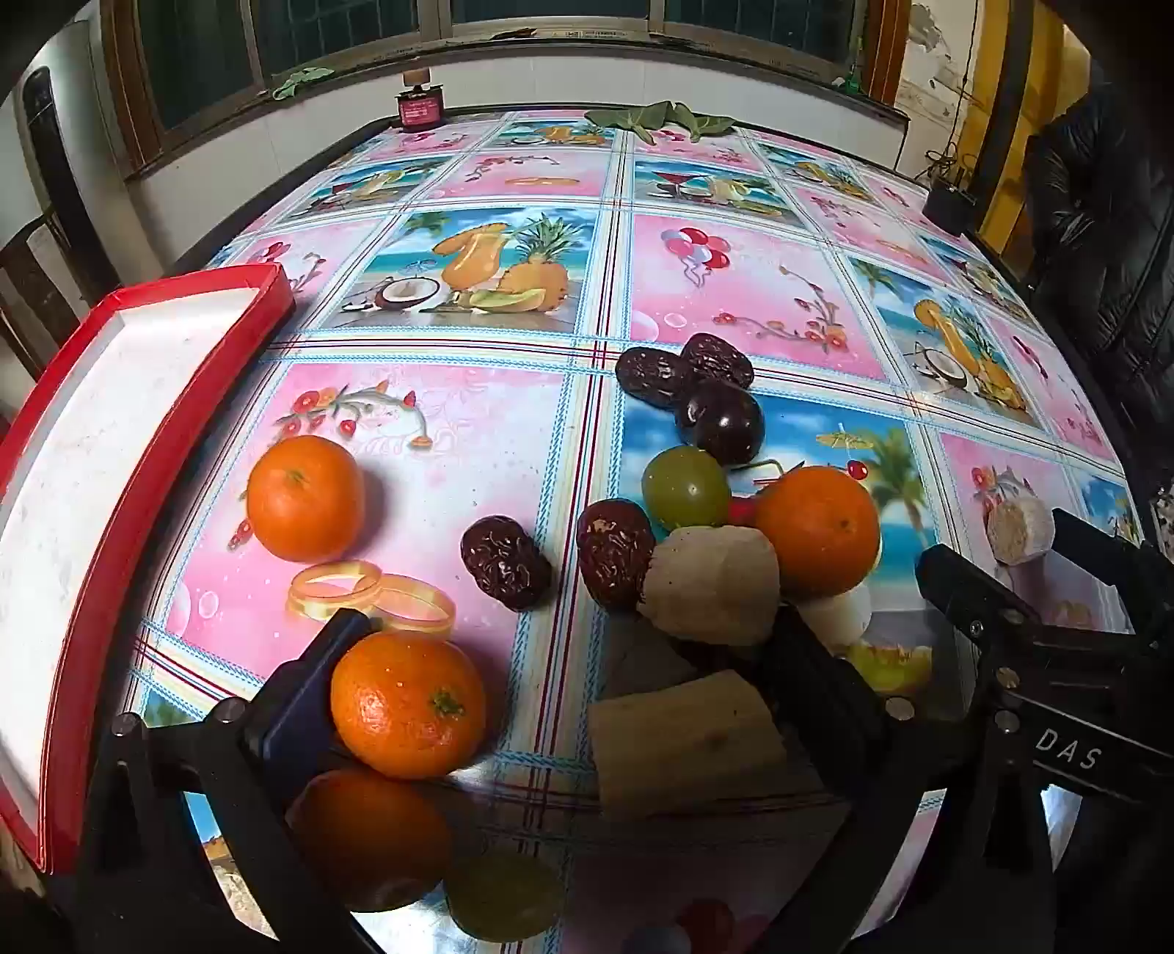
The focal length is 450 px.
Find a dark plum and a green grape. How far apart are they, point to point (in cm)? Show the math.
Dark plum: pixel (721, 423), depth: about 12.4 cm
Green grape: pixel (685, 488), depth: about 11.4 cm
Offset in the image plane: about 2.3 cm
Depth offset = 12.4 - 11.4 = 1.0 cm
Total distance = sqrt(offset in the image plane^2 + depth offset^2) = sqrt(2.3^2 + 1.0^2) = 2.5 cm
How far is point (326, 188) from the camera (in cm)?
32.0
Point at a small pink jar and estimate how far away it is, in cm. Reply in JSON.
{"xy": [420, 109], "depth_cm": 39.8}
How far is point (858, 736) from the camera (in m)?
0.058
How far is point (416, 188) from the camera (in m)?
0.283
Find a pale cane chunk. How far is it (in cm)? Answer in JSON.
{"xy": [685, 742], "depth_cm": 7.3}
